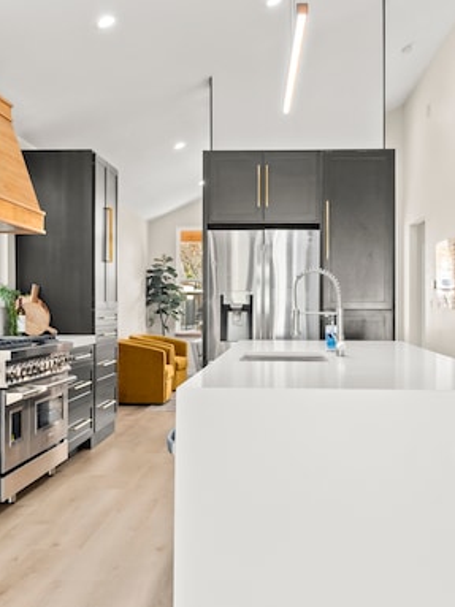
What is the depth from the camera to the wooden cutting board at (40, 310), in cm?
539.1
